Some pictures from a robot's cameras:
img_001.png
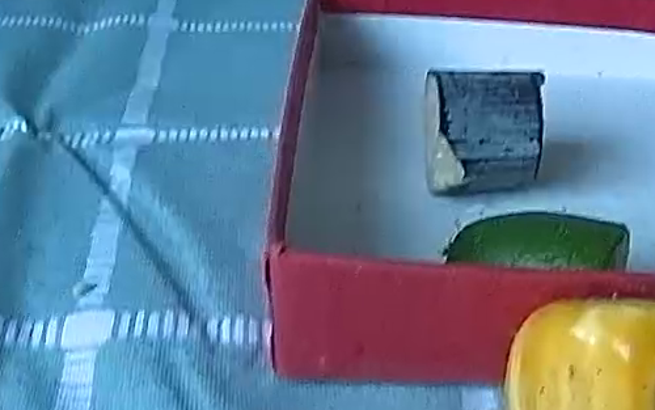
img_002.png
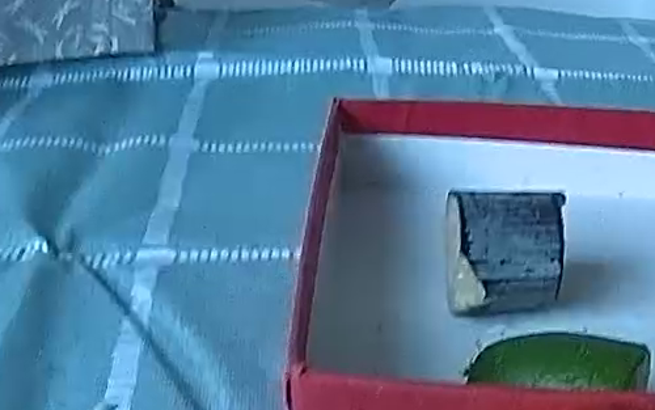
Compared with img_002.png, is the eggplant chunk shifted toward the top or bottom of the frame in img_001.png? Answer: top
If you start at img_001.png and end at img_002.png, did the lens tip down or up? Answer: up
